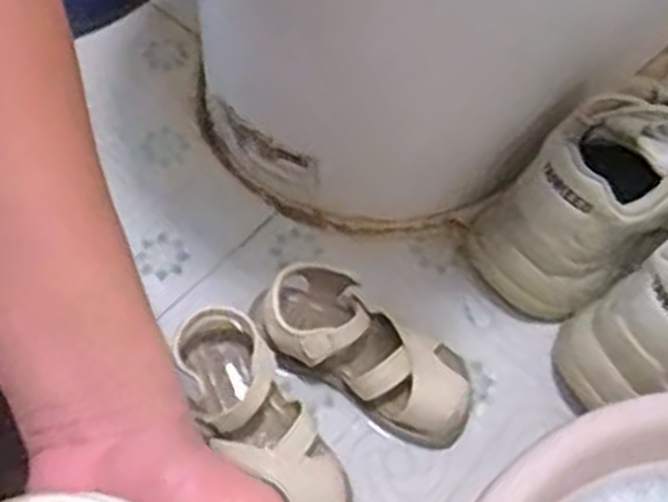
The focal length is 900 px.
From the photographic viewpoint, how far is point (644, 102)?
0.646 m

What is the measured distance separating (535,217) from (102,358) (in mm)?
379

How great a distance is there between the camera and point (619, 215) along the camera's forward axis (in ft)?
2.056

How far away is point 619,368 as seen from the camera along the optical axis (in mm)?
615

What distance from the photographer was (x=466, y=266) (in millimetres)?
703

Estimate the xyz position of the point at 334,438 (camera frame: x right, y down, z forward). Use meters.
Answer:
(-0.002, 0.122, 0.629)

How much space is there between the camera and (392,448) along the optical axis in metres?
0.622

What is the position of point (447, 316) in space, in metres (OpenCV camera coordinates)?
(0.081, 0.045, 0.681)

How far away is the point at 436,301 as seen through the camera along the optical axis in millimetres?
689

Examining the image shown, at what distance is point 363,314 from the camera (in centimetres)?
63.8

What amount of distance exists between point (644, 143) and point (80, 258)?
0.446 meters

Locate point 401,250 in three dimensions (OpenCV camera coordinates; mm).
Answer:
(51, -3, 713)

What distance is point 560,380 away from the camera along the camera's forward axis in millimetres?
660

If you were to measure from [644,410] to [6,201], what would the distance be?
352mm

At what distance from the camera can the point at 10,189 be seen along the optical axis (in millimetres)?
338
